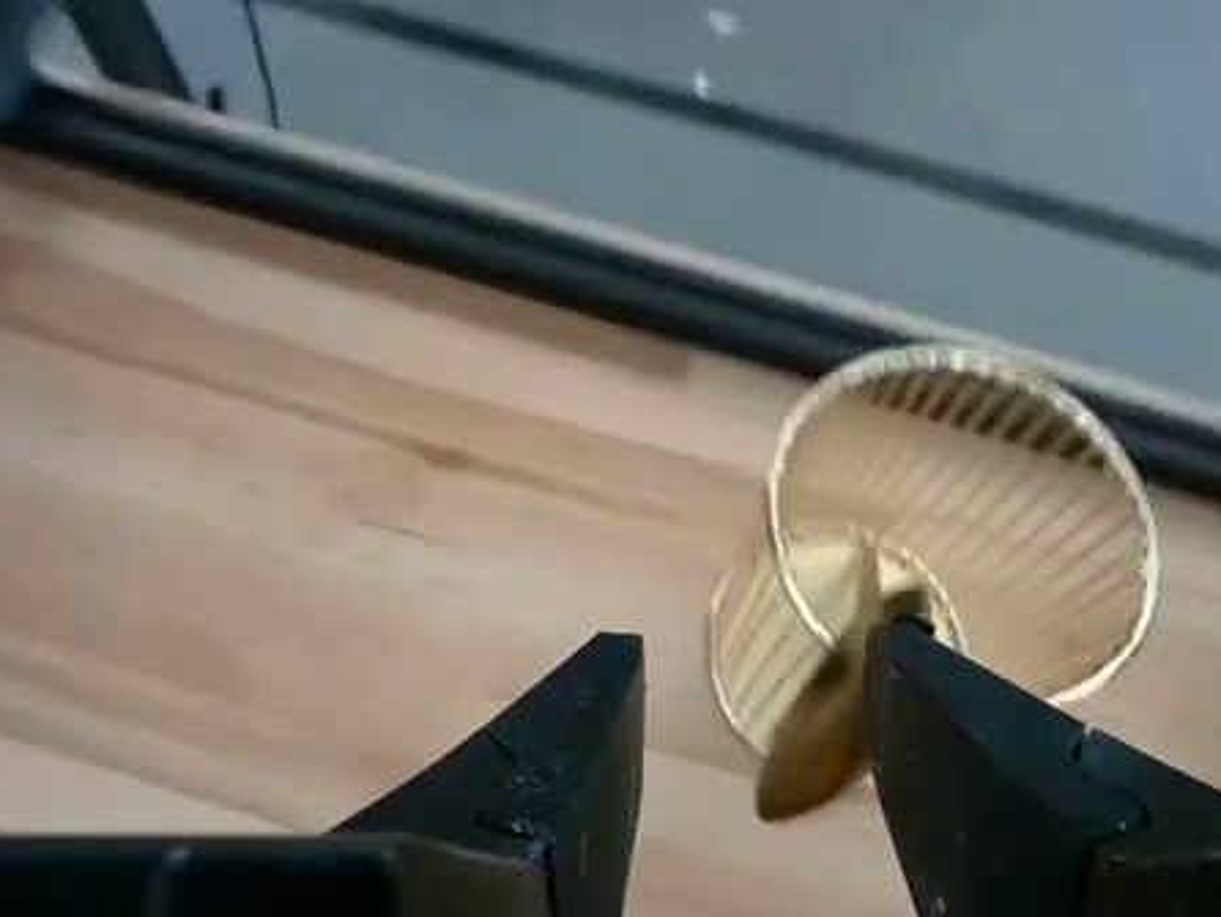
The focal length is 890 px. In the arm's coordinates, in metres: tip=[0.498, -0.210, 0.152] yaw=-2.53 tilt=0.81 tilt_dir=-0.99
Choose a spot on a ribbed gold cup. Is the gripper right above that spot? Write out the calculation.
Ribbed gold cup: pixel (962, 535)
Where the gripper would land: (696, 808)
Gap right in the picture ~ 0.089 m
Gap up in the picture ~ 0.088 m
Picture right, in the arm's axes = (cos(yaw), sin(yaw)) = (cos(-2.53), sin(-2.53)) = (-0.819, -0.574)
Picture up, in the arm's axes = (-sin(yaw), cos(yaw)) = (0.574, -0.819)
Move = gap right * picture right + gap up * picture up = 0.089 * (-0.819, -0.574) + 0.088 * (0.574, -0.819) = (-0.022, -0.123) m
Target = tip + move = (0.498, -0.210) + (-0.022, -0.123) = (0.476, -0.333) m
Distance to move = sqrt((-0.022)**2 + (-0.123)**2) = 0.125 m
Lined up (within 0.02 m)? 0.125 >= 0.02, so no
